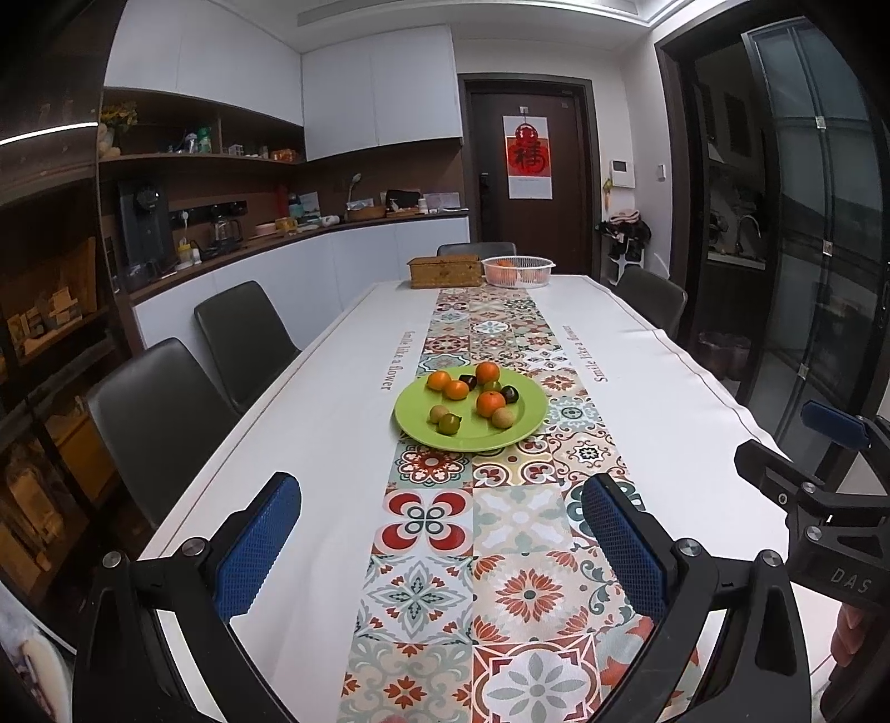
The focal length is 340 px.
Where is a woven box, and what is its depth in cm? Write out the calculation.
Pixel: (431, 272)
Edges: (410, 273), (481, 270)
Size in the image = sqrt((481 - 410)^2 + (273 - 270)^2) = 71 px
True size: about 25.2 cm
Depth = focal length * true size / size in the image = 340 * 25.2 / 71 = 120.7 cm
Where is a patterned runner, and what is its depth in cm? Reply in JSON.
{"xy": [495, 611], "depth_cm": 23.8}
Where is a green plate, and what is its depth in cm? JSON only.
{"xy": [477, 435], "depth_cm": 44.6}
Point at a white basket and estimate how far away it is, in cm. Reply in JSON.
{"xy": [529, 272], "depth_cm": 109.1}
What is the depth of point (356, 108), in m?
1.602
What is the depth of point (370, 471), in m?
0.409
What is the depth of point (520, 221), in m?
2.336
